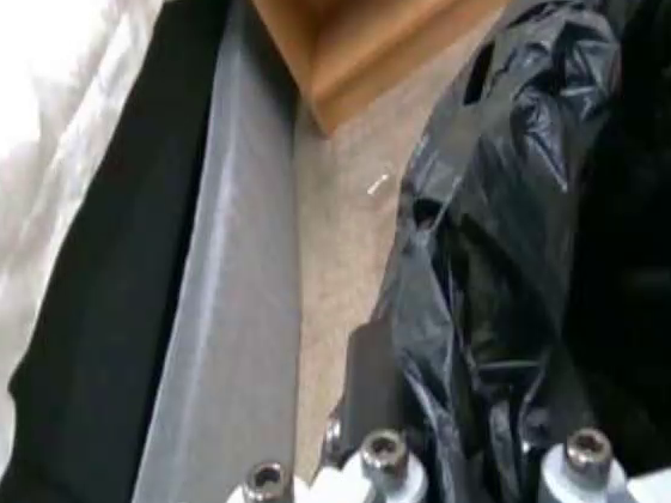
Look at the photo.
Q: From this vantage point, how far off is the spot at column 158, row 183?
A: It's roughly 737 millimetres from the lens.
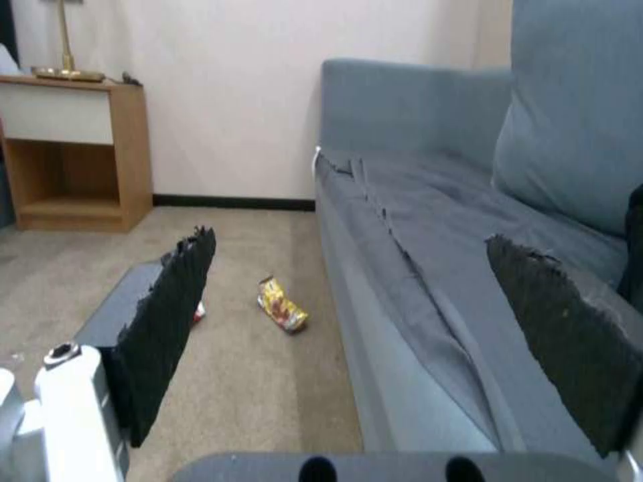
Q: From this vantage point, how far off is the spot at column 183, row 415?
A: It's roughly 655 millimetres from the lens.
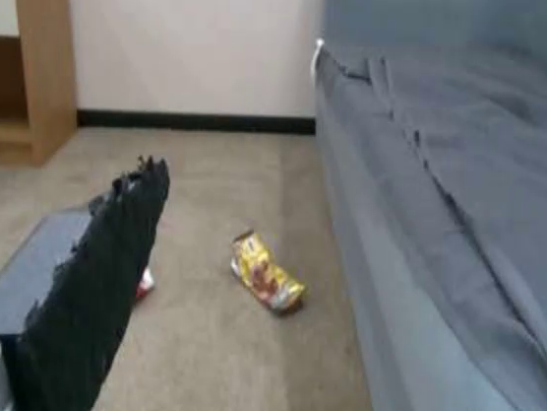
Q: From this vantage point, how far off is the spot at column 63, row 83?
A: It's roughly 1598 millimetres from the lens.
